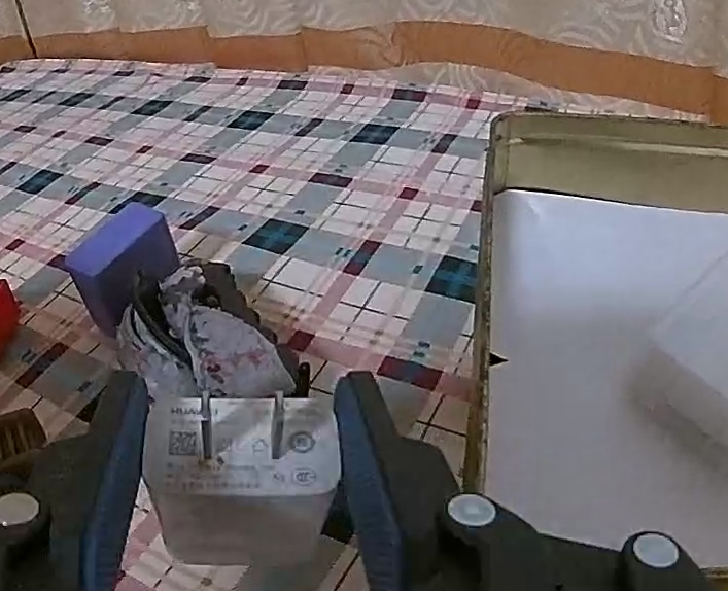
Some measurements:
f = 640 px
**What is the depth value of the spot at pixel (648, 303) (cm)? Leave out the unit.**
22.4

**Is a white charger plug visible? Answer yes or no.**
yes

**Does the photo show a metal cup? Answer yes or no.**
no

**Which has the larger distance to the camera, the spot at pixel (209, 77) or the spot at pixel (659, 329)?**
spot at pixel (209, 77)

